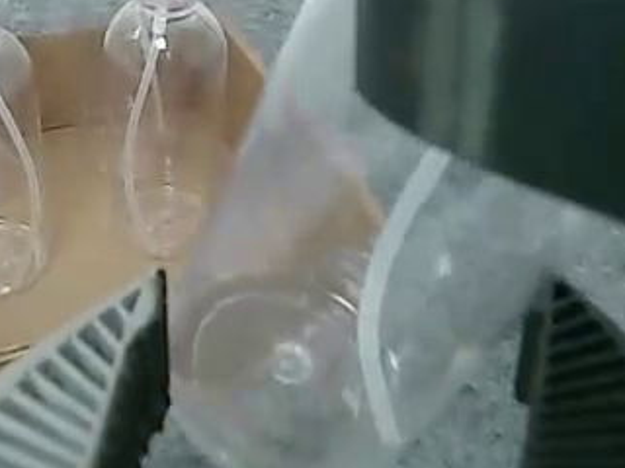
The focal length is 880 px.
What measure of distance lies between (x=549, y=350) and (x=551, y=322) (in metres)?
0.01

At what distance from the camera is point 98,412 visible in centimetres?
9.7

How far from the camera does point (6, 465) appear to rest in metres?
0.09

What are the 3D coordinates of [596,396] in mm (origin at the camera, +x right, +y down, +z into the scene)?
(30, 17, 97)

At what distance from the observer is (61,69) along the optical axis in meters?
0.40

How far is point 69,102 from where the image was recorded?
417 millimetres

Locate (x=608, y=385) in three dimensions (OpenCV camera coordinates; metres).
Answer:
(0.031, 0.016, 0.099)

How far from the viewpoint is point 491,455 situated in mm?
311

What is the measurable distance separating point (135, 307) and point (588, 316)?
5.9 cm

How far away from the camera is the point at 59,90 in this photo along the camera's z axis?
40.9cm

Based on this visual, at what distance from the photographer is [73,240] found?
0.37m

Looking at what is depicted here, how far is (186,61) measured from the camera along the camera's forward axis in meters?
0.33

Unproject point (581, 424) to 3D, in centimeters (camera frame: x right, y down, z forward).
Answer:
(2.7, 1.9, 9.3)

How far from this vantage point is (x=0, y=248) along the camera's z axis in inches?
13.97
